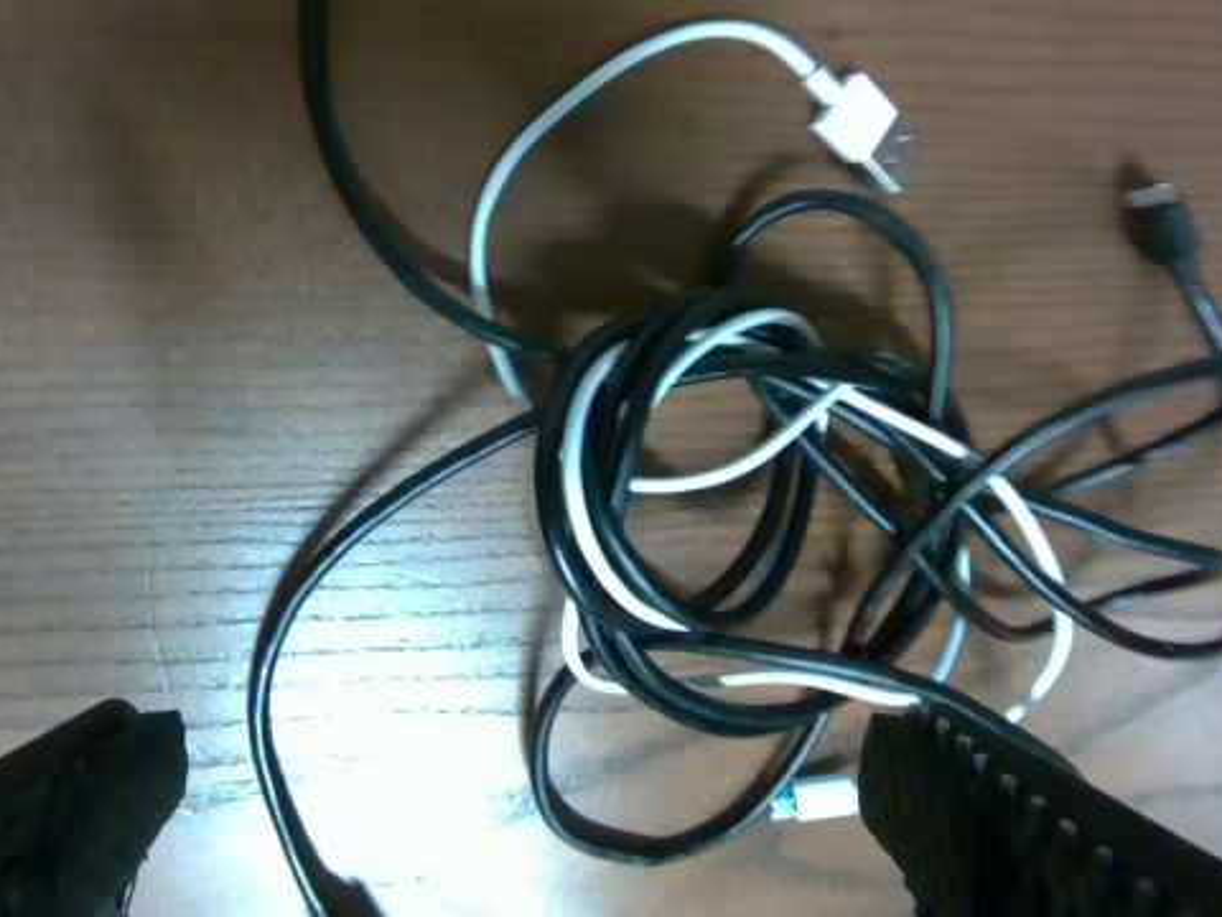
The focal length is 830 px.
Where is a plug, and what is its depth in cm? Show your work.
Position in the image: (859, 126)
Endpoints: (835, 152), (887, 100)
Apparent span = sqrt((887 - 835)^2 + (152 - 100)^2) = 74 px
True span: about 1.5 cm
Distance from the camera = focal length * true span / apparent span = 830 * 1.5 / 74 = 16.8 cm
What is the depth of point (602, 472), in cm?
15.0
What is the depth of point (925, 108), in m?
0.190
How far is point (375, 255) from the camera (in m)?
0.168
